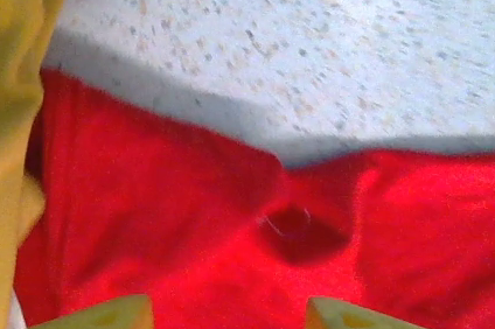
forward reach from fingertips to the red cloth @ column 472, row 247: 13 cm.
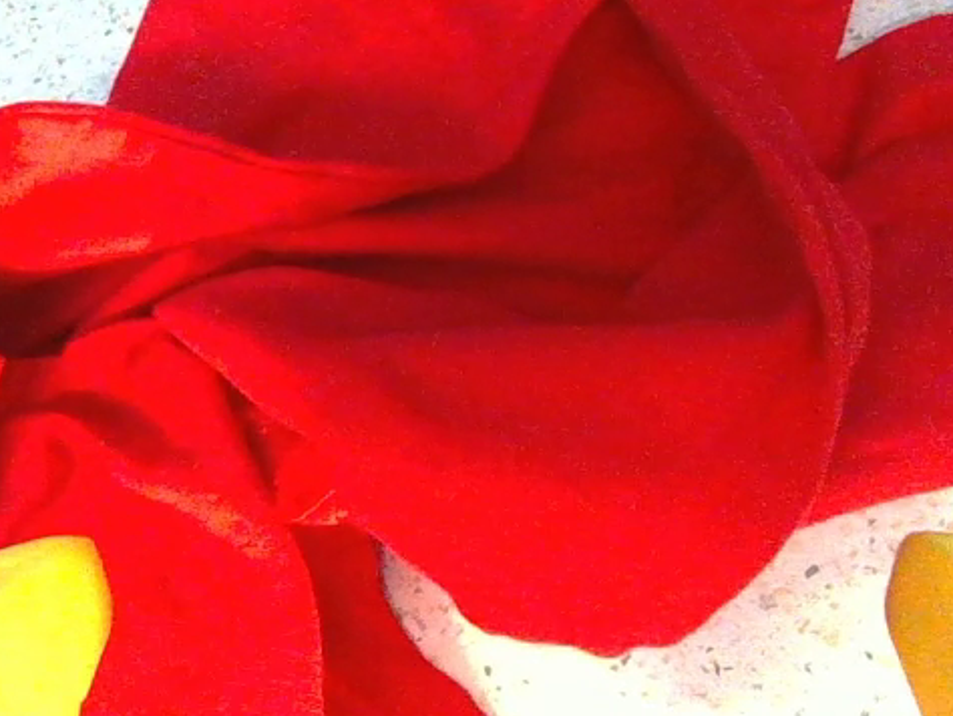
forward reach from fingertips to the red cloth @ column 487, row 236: 11 cm.
